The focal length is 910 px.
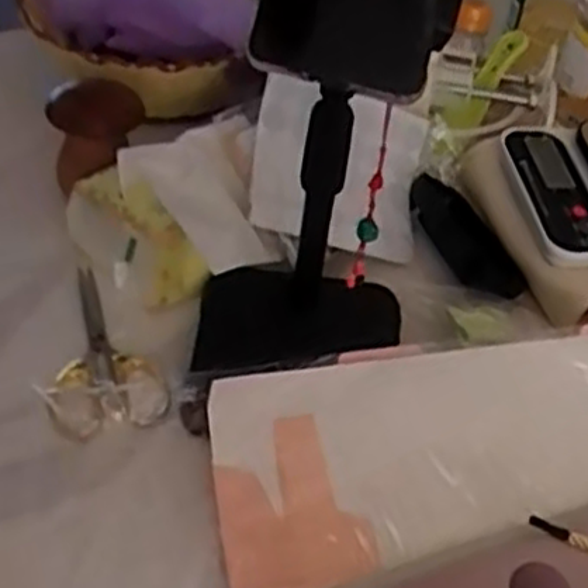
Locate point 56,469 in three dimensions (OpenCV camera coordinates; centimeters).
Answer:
(-11.9, 8.7, 47.5)

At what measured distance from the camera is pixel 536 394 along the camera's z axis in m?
0.487

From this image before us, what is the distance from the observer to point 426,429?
1.559 feet

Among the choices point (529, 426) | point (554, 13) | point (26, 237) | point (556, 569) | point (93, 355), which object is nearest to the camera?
point (556, 569)

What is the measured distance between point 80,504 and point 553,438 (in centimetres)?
24.3

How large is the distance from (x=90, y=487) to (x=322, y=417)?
4.71 inches

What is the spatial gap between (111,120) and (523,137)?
28.6 centimetres

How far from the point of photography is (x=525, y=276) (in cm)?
59.4

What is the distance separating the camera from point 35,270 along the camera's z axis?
579mm

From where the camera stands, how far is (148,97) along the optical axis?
65.9 cm

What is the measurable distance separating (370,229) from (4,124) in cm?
34.9

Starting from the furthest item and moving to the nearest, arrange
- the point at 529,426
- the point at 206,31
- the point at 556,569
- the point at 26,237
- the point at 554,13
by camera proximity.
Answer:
the point at 554,13 → the point at 206,31 → the point at 26,237 → the point at 529,426 → the point at 556,569

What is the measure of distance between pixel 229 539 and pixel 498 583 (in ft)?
0.412

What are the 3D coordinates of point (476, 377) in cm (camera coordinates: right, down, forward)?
(9.8, 4.5, 48.9)

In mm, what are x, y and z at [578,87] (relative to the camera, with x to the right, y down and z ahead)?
(221, -160, 683)

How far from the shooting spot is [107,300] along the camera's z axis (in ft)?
1.833

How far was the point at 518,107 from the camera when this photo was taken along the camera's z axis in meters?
0.674

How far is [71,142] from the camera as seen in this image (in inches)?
22.91

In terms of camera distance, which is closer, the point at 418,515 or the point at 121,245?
the point at 418,515

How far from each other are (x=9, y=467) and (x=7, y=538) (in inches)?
1.47

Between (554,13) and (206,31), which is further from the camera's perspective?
(554,13)

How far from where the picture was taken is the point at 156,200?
53.6 centimetres

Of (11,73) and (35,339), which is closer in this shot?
(35,339)
